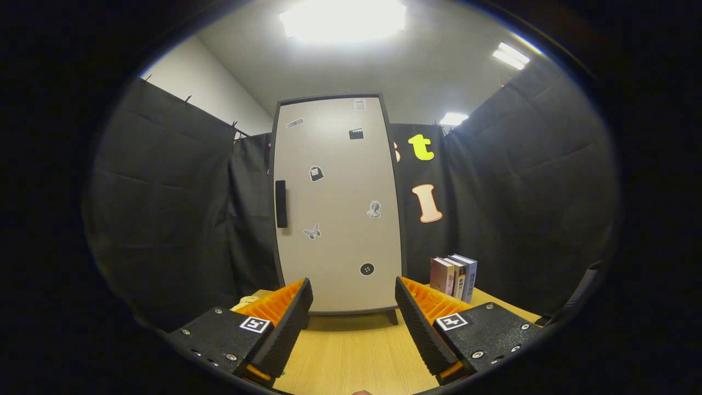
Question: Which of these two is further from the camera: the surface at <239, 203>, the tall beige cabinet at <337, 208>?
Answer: Farther: the surface at <239, 203>

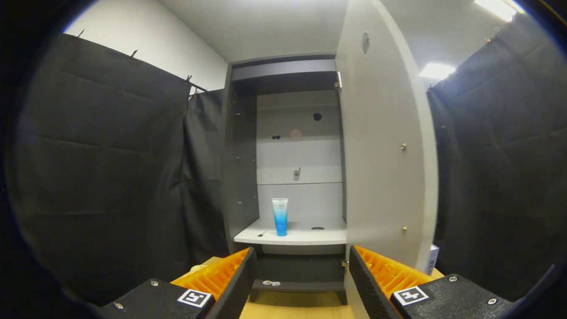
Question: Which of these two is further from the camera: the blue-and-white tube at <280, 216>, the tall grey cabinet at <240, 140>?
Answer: Farther: the tall grey cabinet

